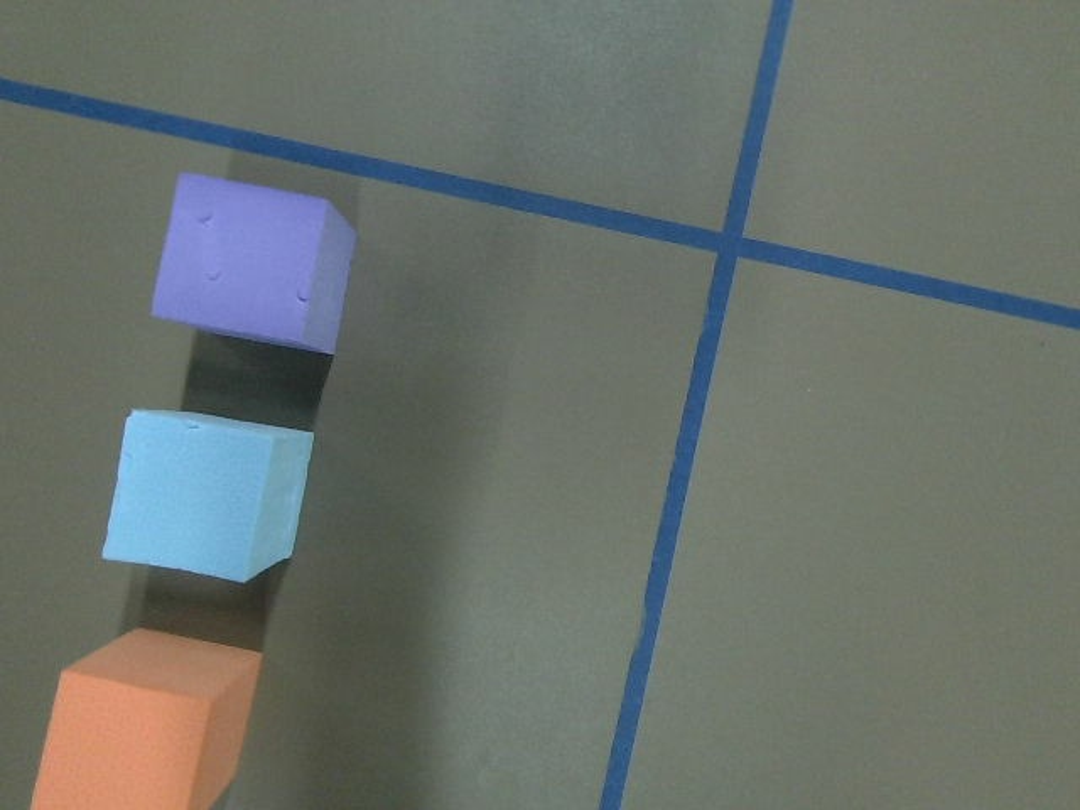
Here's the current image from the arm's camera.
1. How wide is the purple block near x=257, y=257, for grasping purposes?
79 mm
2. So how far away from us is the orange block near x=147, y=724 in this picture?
308 mm
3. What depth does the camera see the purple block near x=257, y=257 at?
316 mm
